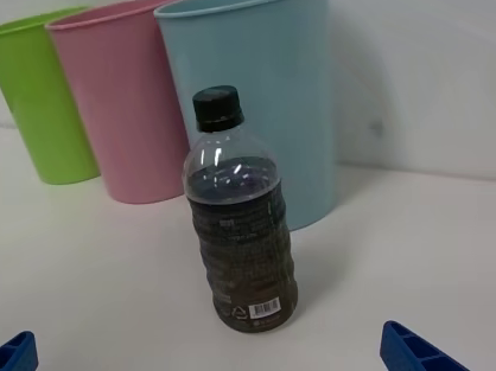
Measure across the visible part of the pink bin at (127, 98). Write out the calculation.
Physical size ≈ 26.7 cm
Edges: (111, 5), (155, 202)
Size in pixels = √((155 − 111)² + (202 − 5)²) = 202 px
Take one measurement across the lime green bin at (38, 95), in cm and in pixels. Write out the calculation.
Physical size ≈ 26.6 cm
Edges: (31, 17), (71, 183)
Size in pixels = √((71 − 31)² + (183 − 17)²) = 171 px
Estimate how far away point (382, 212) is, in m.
0.474
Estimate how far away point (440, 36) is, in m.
0.450
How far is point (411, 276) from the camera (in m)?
0.385
